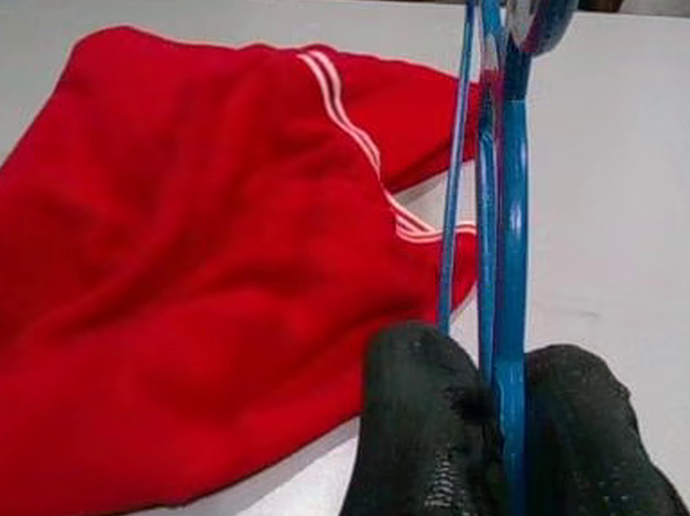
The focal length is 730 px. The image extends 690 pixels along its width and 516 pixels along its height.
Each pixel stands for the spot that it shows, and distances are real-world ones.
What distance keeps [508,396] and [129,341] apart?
0.16 m

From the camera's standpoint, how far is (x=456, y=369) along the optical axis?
3.11 inches

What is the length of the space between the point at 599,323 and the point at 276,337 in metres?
0.12

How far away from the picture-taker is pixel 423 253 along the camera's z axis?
0.28 m

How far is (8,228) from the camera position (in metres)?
0.26

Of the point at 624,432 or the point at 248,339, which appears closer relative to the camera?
the point at 624,432

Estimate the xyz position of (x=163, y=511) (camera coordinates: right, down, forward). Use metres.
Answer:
(-0.052, 0.074, 0.212)

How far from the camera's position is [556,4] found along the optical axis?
6.8 centimetres

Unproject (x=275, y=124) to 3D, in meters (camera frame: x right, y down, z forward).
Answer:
(-0.026, -0.052, 0.292)

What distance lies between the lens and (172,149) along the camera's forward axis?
0.28 m

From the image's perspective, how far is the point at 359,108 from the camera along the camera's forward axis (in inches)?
15.28

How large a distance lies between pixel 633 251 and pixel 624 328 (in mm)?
57

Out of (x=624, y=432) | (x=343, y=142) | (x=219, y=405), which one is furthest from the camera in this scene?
(x=343, y=142)

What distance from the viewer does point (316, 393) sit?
8.81 inches

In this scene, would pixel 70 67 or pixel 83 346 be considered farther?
pixel 70 67

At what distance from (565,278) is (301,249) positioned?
11.6 cm

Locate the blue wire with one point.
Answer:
(508,292)

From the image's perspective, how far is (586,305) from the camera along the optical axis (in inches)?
10.83
